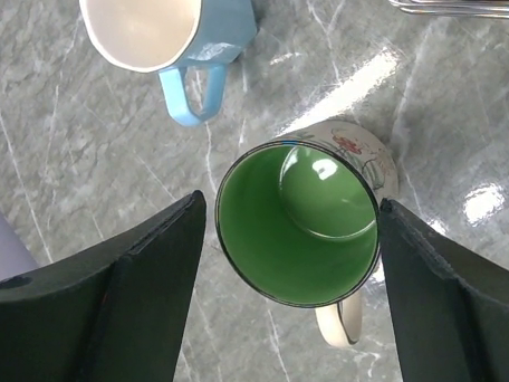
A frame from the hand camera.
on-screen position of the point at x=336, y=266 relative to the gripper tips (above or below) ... below
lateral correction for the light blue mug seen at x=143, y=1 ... left
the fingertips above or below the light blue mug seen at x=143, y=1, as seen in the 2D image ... below
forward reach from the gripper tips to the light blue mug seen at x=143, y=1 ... 6.9 in
